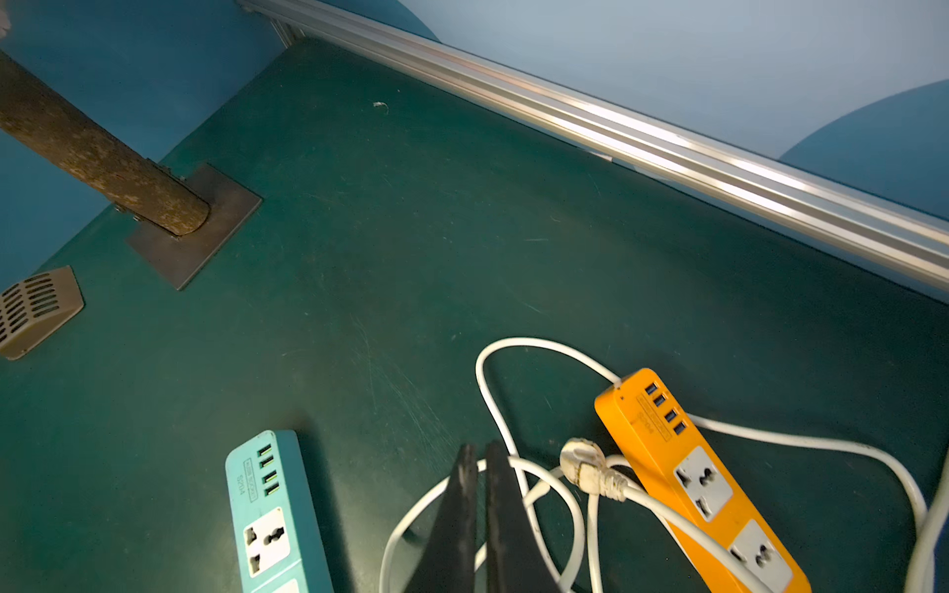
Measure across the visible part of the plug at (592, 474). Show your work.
True span ≈ 2.9 cm
Edge pixels: (580, 488), (606, 459)
Span in the image = √((606 - 580)² + (488 - 459)²) = 39 px
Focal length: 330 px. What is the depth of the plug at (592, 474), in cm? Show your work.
Distance = focal length · true span / span in the image = 330 · 2.9 / 39 = 24.5 cm
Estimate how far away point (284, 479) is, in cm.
29.0
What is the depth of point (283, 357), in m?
0.37
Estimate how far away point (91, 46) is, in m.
0.45
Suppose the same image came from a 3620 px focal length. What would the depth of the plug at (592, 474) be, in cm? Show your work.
Distance = focal length · true span / span in the image = 3620 · 2.9 / 39 = 269.2 cm
